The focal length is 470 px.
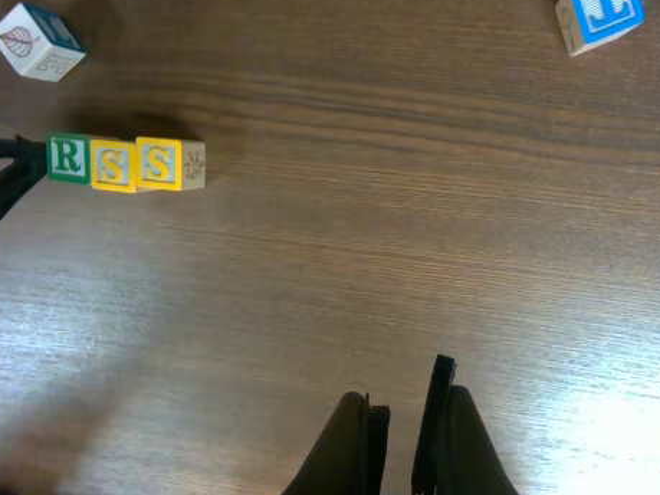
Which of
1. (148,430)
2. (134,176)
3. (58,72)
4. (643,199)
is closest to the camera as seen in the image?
(643,199)

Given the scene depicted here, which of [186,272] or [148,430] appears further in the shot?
[148,430]

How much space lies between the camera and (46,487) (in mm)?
410

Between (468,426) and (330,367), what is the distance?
0.867 ft

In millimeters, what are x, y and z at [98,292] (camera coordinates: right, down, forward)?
(-169, 33, 360)

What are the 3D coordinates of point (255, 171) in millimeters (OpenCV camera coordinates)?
(-48, -50, 313)

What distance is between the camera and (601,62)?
252 millimetres

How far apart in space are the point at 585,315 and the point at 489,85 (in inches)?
6.12

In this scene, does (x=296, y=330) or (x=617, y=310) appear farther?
(x=296, y=330)

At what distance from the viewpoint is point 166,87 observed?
0.316 metres

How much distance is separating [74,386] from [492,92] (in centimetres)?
37.5

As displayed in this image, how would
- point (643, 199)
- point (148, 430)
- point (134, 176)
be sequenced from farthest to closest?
point (148, 430) > point (134, 176) > point (643, 199)

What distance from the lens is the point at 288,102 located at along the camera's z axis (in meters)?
0.299

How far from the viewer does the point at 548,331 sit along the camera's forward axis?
28.9 centimetres

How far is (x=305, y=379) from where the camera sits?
1.100ft

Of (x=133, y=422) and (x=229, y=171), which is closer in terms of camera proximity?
(x=229, y=171)

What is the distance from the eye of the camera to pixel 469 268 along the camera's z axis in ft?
0.960

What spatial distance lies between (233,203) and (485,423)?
0.228m

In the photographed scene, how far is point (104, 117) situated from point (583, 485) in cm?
41.3

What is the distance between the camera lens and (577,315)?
282 mm

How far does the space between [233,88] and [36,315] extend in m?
0.234

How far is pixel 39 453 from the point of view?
0.406 metres

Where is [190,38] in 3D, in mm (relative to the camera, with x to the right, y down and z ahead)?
(-88, -133, 306)
